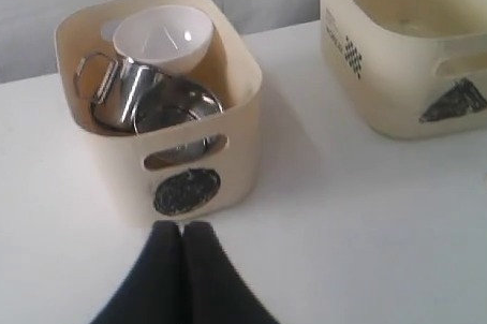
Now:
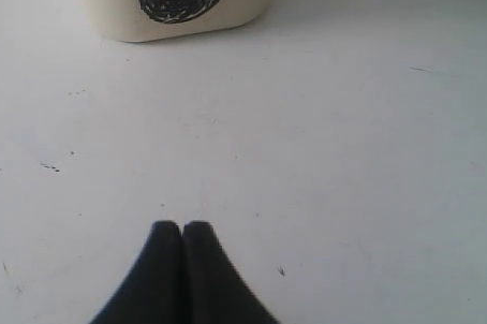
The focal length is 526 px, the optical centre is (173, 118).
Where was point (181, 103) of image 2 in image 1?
hidden
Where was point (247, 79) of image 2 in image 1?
[242, 261]
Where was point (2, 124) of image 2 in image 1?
[61, 322]
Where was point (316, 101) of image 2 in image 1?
[296, 280]
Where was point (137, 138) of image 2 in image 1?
out of view
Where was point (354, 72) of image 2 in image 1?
[324, 247]
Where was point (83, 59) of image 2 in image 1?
[114, 248]
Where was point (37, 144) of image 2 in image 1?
out of view
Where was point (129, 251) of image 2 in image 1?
out of view
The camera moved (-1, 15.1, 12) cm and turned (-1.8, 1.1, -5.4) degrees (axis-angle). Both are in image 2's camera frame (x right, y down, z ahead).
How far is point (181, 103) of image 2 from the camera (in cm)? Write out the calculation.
In image 1: hidden, so can't triangulate
Depth by eye ≈ 36.1 cm
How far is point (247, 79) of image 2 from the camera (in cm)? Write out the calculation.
In image 1: (242, 261)
Lens distortion: small
Corrected for the turn = (242, 261) rotated by (1.8, -1.1, 5.4) degrees = (218, 248)
Shift in y = 248 − 79 = 169 px
Pixels from centre = 248 − 118 = 130 px
Depth = (focal length × move down − pixels from centre × move ahead) / shift = (526 × 15.1 − 130 × 12) / 169 = (7942.6 − 1560) / 169 = 6382.6 / 169 = 37.8 cm
